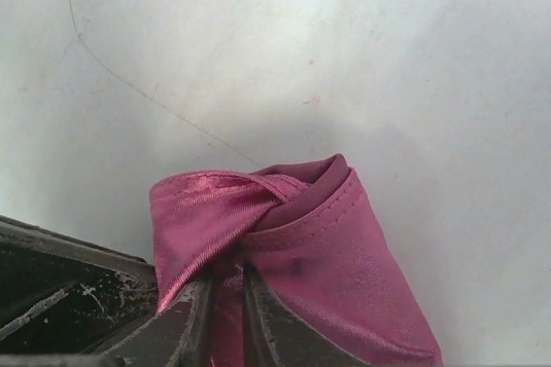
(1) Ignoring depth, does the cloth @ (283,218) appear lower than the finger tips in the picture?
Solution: No.
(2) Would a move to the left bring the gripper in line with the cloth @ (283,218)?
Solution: No.
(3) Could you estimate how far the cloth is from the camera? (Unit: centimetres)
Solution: 12.5 cm.
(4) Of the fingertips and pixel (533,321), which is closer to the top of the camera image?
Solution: The fingertips.
